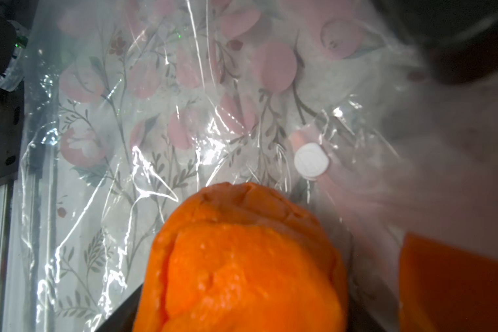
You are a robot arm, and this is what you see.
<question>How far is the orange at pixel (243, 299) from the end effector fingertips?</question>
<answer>About 4.5 cm.</answer>
